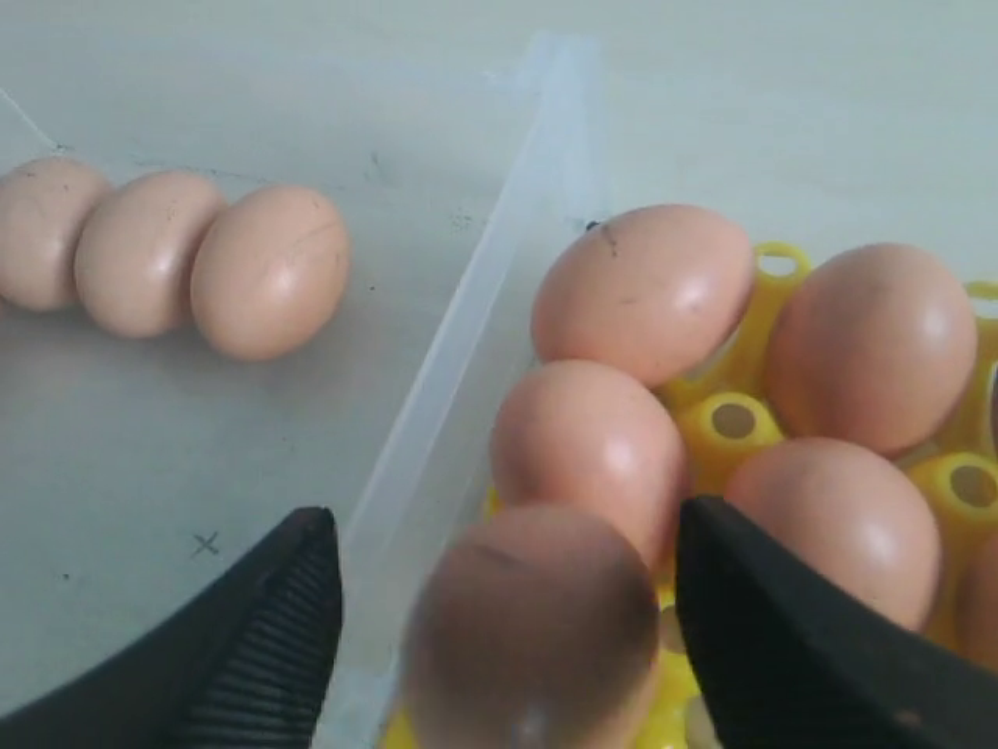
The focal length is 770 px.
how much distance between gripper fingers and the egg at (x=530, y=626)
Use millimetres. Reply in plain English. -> The egg at (x=530, y=626) lies roughly 15mm from the fingertips.
